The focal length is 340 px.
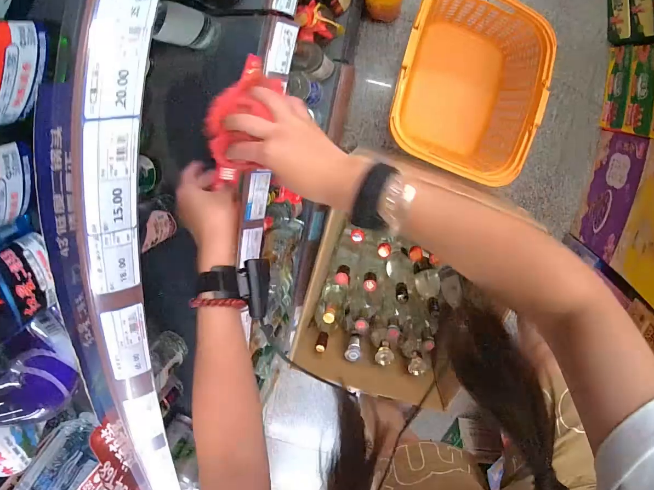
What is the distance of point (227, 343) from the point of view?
12.57 inches

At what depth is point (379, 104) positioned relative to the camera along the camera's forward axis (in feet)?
2.88

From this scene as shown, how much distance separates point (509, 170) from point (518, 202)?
31.8 centimetres

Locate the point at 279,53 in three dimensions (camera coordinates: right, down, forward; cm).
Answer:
(-6.3, -28.2, 43.2)

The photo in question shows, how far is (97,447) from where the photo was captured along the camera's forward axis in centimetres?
23.1

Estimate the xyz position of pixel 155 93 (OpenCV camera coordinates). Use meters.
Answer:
(-0.266, -0.252, 0.448)

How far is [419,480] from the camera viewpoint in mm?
522

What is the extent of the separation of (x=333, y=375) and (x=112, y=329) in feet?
2.26

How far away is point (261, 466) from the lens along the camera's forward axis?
0.920 ft

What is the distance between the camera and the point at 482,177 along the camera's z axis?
648 millimetres

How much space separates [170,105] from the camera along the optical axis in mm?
458

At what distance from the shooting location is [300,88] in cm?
58.6

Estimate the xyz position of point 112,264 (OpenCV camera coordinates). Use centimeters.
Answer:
(-15.5, 1.1, 20.9)

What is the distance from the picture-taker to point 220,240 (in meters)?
0.35
